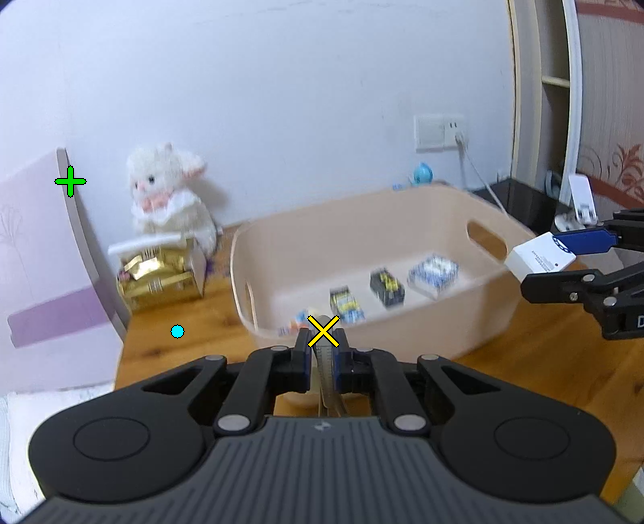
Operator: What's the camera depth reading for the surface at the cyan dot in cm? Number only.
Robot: 37.3
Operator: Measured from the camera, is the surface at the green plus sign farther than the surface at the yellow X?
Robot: yes
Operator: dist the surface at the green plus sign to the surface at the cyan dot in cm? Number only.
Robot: 42.6
